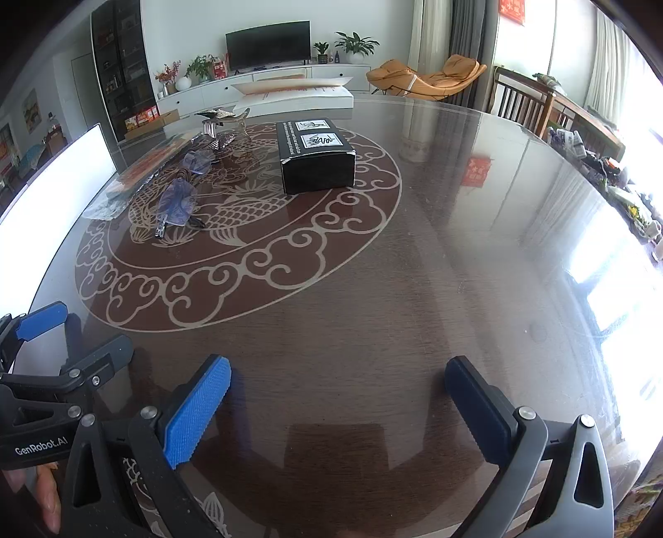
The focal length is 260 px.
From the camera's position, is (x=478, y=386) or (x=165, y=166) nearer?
(x=478, y=386)

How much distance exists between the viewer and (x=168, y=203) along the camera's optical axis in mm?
160

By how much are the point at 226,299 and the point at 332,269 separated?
64 mm

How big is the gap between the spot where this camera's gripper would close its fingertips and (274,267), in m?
0.063

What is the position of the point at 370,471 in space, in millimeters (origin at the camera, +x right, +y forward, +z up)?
(15, 85, -79)

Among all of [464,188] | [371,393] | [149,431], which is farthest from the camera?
[464,188]

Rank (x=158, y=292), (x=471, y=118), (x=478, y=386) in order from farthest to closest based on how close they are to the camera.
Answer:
(x=471, y=118) → (x=158, y=292) → (x=478, y=386)

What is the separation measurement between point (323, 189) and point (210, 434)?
0.184 m

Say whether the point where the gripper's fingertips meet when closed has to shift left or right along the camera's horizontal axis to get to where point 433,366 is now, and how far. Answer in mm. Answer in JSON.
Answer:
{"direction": "right", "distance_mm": 46}

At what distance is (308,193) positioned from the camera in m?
0.194

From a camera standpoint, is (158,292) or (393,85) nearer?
(158,292)

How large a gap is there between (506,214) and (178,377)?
0.272 m

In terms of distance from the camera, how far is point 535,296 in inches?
5.32

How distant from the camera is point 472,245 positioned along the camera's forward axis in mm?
161

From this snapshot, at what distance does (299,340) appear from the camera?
0.122 meters

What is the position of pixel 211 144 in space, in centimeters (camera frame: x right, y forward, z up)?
(-13.8, 22.9, 15.6)

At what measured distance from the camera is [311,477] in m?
0.083

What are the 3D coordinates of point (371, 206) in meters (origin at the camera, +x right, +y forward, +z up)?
(0.027, 0.183, 0.058)

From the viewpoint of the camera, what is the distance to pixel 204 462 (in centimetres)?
8.3

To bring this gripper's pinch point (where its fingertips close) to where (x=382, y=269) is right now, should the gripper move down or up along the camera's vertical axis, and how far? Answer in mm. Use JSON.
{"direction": "up", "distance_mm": 45}

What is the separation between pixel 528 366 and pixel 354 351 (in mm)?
101

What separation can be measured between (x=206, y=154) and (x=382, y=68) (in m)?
2.239

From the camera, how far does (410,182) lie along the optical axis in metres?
0.206

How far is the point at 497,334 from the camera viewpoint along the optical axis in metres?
0.121

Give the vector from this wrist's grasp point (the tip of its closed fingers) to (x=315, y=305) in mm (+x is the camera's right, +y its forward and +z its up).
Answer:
(-12, 4, 25)

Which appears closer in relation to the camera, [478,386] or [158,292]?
[478,386]

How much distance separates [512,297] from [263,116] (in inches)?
16.35
